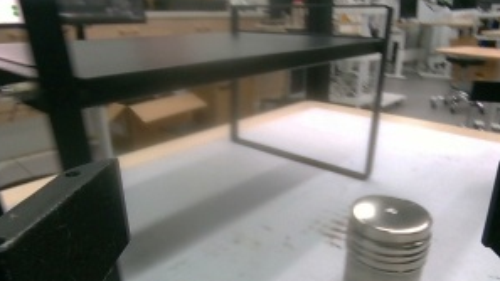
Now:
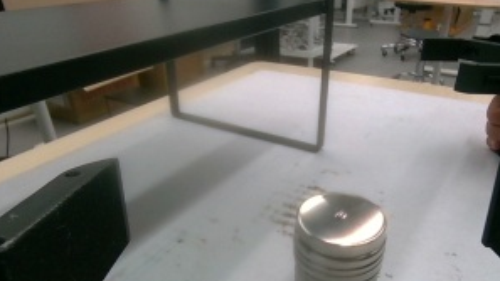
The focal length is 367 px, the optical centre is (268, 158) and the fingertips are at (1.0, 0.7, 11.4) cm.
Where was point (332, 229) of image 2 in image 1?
[383, 220]
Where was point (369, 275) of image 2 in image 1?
[414, 265]
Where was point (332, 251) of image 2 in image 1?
[382, 237]
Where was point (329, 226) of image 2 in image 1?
[380, 218]
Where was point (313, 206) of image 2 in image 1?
[366, 203]
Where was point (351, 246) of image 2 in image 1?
[399, 233]
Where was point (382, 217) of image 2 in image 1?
[429, 216]
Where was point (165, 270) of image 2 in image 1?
[223, 263]
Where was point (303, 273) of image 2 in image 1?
[355, 260]
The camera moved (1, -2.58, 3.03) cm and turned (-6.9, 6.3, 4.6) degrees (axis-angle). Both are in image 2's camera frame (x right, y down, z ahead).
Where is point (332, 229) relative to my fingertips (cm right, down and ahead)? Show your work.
In image 1: (383, 220)
Lens distortion: small
Without the rotation = (383, 220) rotated by (6.9, -6.3, -4.6) degrees = (342, 167)
Parallax in y = 167 - 229 = -62 px
Pixels from centre = 167 - 158 = 9 px
Depth = (focal length * move down - pixels from centre * move ahead) / parallax = (367 * (-2.58) - 9 * 3.03) / (-62) = (-946.86 - 27.27) / (-62) = -974.13 / (-62) = 15.7 cm
Right of the camera = (x - centre x) * depth / focal length = (332 - 268) * 15.7 / 367 = 2.7 cm
Down from the camera = (y - centre y) * depth / focal length = (229 - 158) * 15.7 / 367 = 3.0 cm
From the fingertips = (right, down, depth) - fingertips = (2.7, 3.0, 15.7) - (1.0, 0.7, 11.4) = (1.7, 2.3, 4.3) cm
Is that point where the fingertips would close? no
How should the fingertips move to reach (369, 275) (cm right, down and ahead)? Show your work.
In image 1: (414, 265)
Lens distortion: small
Without the rotation = (414, 265) rotated by (6.9, -6.3, -4.6) degrees = (372, 206)
Parallax in y = 206 - 275 = -69 px
Pixels from centre = 206 - 158 = 48 px
Depth = (focal length * move down - pixels from centre * move ahead) / parallax = (367 * (-2.58) - 48 * 3.03) / (-69) = (-946.86 - 145.44) / (-69) = -1092.3 / (-69) = 15.8 cm
Right of the camera = (x - centre x) * depth / focal length = (369 - 268) * 15.8 / 367 = 4.3 cm
Down from the camera = (y - centre y) * depth / focal length = (275 - 158) * 15.8 / 367 = 5.0 cm
From the fingertips = (right, down, depth) - fingertips = (4.3, 5.0, 15.8) - (1.0, 0.7, 11.4) = (3.3, 4.3, 4.4) cm
Is that point where the fingertips would close? no
